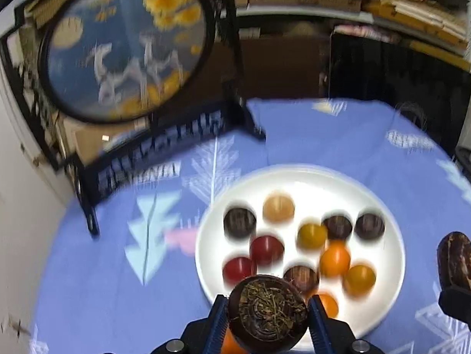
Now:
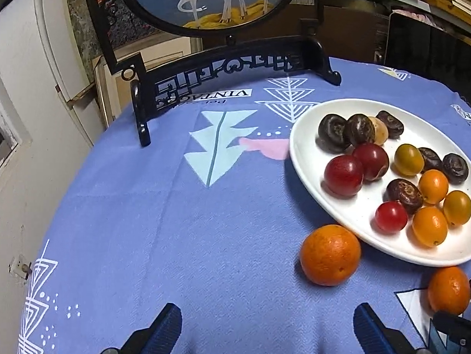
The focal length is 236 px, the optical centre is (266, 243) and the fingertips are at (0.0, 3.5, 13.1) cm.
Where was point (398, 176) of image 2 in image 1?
[301, 251]
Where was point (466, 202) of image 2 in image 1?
[367, 273]
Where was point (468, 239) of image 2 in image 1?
[372, 306]
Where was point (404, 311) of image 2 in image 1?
out of view
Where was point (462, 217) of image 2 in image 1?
[364, 287]
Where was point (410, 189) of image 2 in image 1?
[304, 276]
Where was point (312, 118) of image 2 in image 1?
[220, 208]
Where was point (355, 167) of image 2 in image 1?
[245, 266]
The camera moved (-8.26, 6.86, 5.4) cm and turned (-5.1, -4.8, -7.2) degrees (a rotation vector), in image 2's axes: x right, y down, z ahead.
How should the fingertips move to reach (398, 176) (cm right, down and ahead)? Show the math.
Same point in image 1: (301, 251)
Lens distortion: too large to triangulate
Estimated depth ≈ 23.4 cm
Right of the camera ≈ 15.2 cm
Down from the camera ≈ -7.7 cm
Offset = (right, down, depth) − fingertips = (15.2, -7.7, 23.4) − (0.0, 3.5, 13.1) = (15.2, -11.2, 10.3) cm
Between the fingers? no
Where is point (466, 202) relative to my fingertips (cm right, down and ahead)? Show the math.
Same point in image 1: (367, 273)
Lens distortion: too large to triangulate
Estimated depth ≈ 17.4 cm
Right of the camera ≈ 20.4 cm
Down from the camera ≈ -4.1 cm
Offset = (right, down, depth) − fingertips = (20.4, -4.1, 17.4) − (0.0, 3.5, 13.1) = (20.4, -7.6, 4.3) cm
Between the fingers? no
